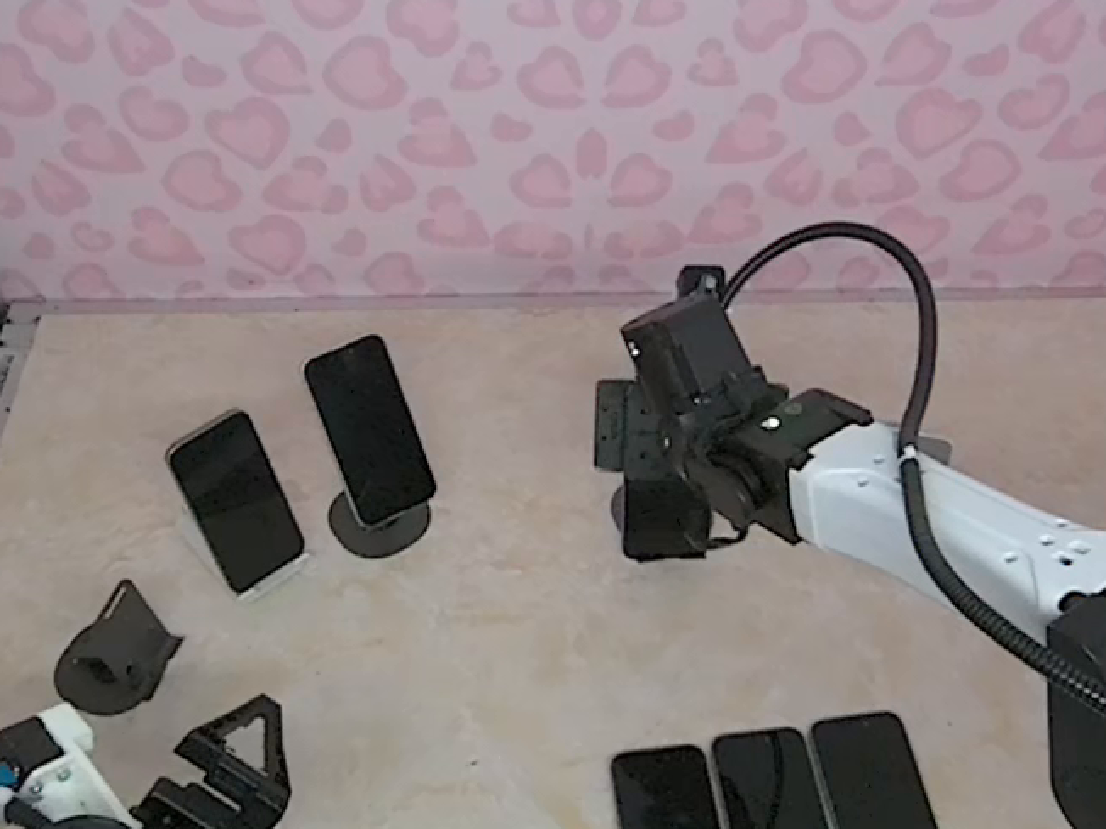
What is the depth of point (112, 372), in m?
1.182
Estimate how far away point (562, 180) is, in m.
1.160
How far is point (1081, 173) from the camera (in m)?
1.159
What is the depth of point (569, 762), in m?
0.935
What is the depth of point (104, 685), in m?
0.959
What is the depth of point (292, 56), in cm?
106.1
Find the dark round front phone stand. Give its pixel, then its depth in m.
(116, 665), 0.922 m
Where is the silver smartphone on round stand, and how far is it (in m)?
(372, 434), 0.987 m
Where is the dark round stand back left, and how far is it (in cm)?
(380, 538), 104.9 cm
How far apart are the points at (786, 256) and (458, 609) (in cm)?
39.1
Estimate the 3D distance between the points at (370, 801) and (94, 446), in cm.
42.1
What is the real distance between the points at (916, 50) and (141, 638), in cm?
78.5
